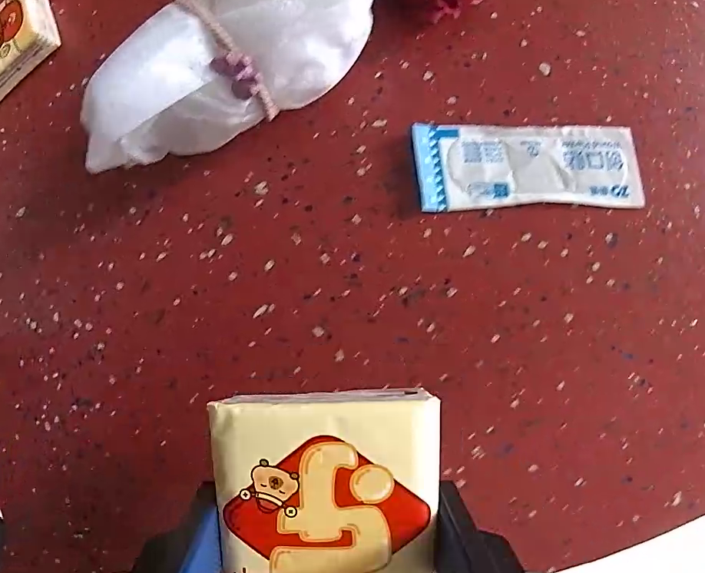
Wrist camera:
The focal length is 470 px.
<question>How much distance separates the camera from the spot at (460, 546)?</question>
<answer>roughly 0.083 m</answer>
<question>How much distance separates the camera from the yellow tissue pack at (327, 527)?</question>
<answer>roughly 0.093 m</answer>
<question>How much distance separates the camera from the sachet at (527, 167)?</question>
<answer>roughly 0.171 m</answer>
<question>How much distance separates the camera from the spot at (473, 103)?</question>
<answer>roughly 0.176 m</answer>
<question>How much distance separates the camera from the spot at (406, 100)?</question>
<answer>roughly 0.178 m</answer>
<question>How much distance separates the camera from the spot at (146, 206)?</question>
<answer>roughly 0.186 m</answer>
